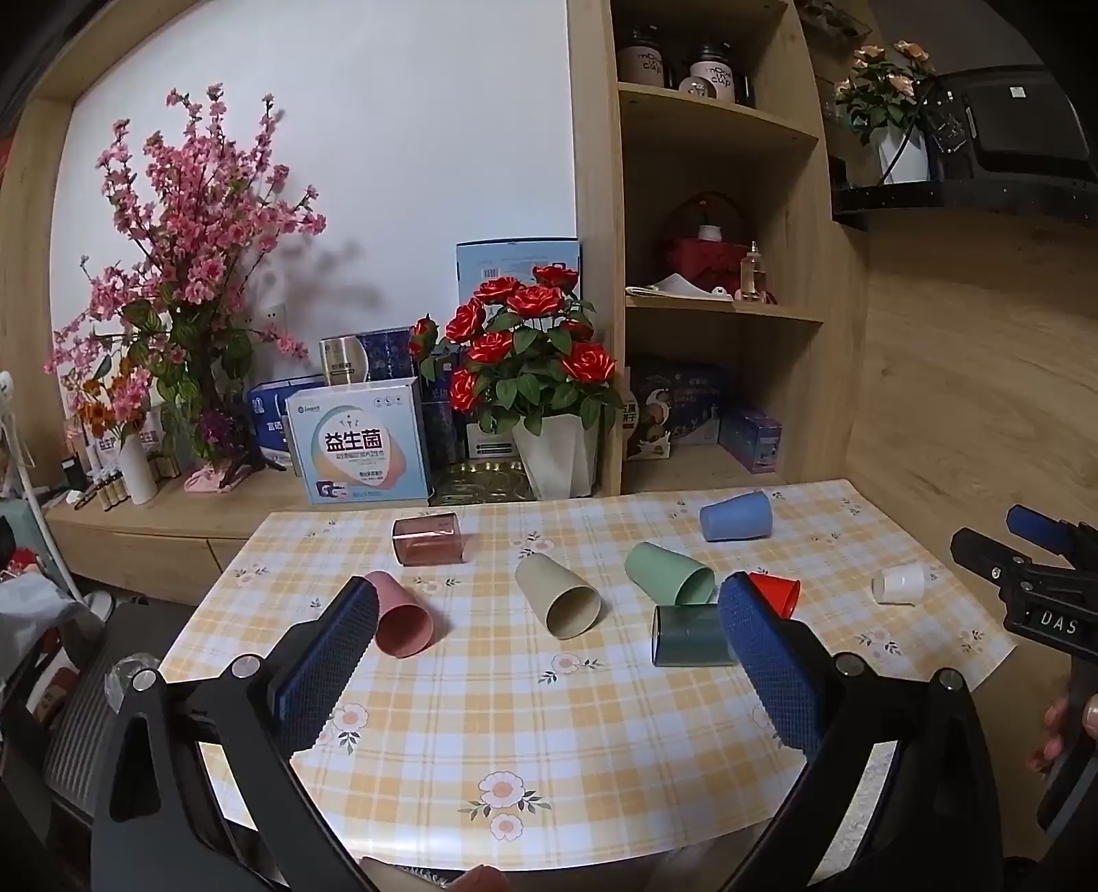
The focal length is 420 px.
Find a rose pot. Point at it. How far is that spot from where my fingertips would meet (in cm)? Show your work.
Where the fingertips would meet: at (545, 566), depth ≈ 13.1 cm
Rose pot: at (558, 460), depth ≈ 74.2 cm
Ahead = object depth − fingertip depth = 74.2 − 13.1 = 61.1 cm
Right of the fingertips ≈ 2.1 cm
Down from the fingertips ≈ -2.8 cm
Total distance = √(ahead² + right² + down²) = √(61.1² + 2.1² + (-2.8)²) = 61.2 cm
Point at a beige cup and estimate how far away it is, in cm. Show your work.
Location: (569, 611)
Edges: (535, 614), (574, 574)
Apparent span = √((574 − 535)² + (614 − 574)²) = 56 px
Actual span ≈ 6.2 cm
Distance from the camera = focal length × actual span ÷ apparent span = 420 × 6.2 ÷ 56 = 46.5 cm
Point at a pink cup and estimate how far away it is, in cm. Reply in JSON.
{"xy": [405, 627], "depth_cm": 45.6}
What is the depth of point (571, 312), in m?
0.602
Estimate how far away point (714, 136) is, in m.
0.630
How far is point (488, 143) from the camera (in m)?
0.803
